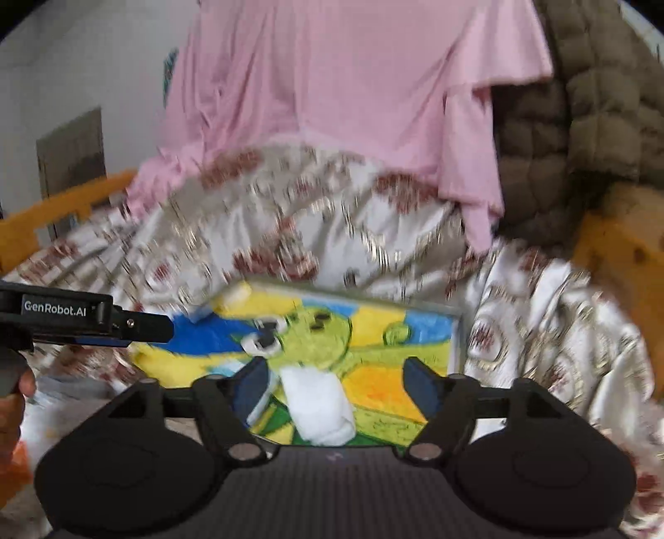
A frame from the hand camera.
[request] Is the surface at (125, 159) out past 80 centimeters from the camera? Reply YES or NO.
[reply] YES
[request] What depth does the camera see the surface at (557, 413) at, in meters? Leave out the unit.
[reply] 0.063
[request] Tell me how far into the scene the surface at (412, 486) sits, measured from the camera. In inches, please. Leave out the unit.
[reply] 1.8
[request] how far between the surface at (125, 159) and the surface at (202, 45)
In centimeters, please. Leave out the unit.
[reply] 66.2
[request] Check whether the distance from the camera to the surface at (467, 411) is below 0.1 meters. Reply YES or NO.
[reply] YES
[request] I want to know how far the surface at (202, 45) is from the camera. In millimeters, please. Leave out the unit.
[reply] 766
